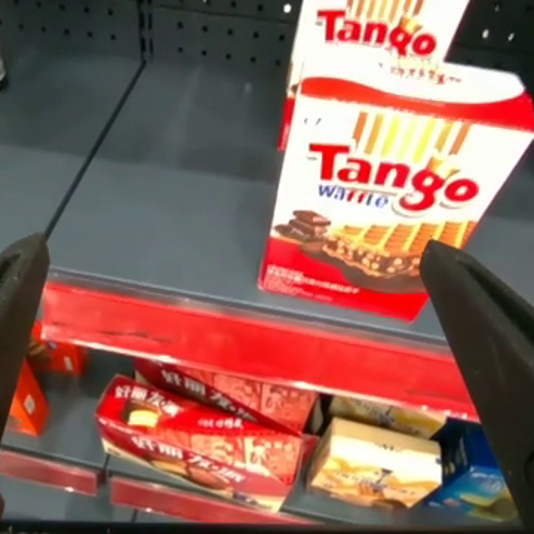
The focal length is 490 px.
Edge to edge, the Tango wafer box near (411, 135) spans 98 millimeters.
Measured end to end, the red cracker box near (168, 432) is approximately 247 millimeters.
